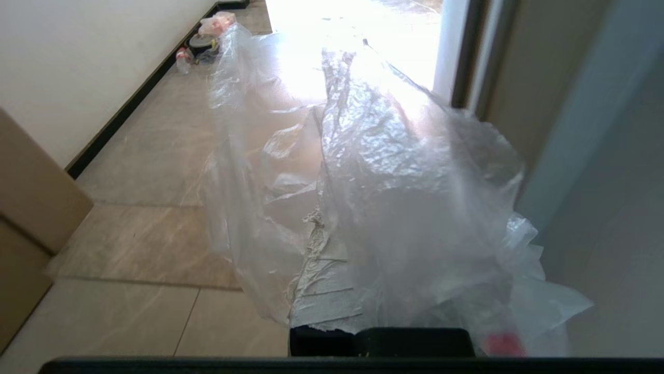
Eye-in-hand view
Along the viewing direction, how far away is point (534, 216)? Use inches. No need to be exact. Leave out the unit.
19
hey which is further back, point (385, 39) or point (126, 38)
point (385, 39)
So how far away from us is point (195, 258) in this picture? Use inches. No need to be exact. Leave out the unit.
35
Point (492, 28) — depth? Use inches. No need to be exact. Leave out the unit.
12
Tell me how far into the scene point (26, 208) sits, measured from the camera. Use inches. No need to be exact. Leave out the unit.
33
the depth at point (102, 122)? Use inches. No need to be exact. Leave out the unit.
50
